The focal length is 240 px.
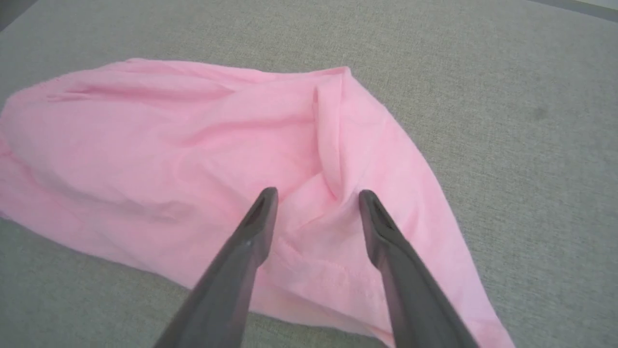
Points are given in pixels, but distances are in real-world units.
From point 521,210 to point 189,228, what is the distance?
0.681 ft

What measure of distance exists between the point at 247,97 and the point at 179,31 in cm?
15.2

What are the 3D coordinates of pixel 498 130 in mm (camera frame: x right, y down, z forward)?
(137, -31, 170)

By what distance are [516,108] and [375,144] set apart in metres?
0.13

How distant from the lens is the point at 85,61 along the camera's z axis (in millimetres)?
232

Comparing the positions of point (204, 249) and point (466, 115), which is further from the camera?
point (466, 115)

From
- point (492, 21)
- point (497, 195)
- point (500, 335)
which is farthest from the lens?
point (492, 21)

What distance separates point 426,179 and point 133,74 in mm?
215

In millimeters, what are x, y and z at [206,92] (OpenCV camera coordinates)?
(-73, -57, 167)

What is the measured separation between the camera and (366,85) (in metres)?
0.19

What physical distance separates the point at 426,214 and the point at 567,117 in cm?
15.0

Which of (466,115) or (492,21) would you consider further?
(492,21)

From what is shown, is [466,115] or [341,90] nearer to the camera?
[341,90]

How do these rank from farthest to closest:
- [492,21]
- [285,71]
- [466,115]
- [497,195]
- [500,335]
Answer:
1. [492,21]
2. [285,71]
3. [466,115]
4. [497,195]
5. [500,335]

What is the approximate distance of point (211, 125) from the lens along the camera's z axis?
0.511 feet

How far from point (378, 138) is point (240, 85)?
105 mm

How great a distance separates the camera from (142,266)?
0.15 metres

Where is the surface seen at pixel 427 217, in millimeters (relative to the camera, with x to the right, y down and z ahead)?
(67, 25, 135)

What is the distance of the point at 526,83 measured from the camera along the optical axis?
0.19m

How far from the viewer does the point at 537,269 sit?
13.3cm

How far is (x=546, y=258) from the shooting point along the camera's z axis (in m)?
0.14

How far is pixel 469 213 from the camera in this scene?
0.486 ft

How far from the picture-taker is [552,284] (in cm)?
12.9
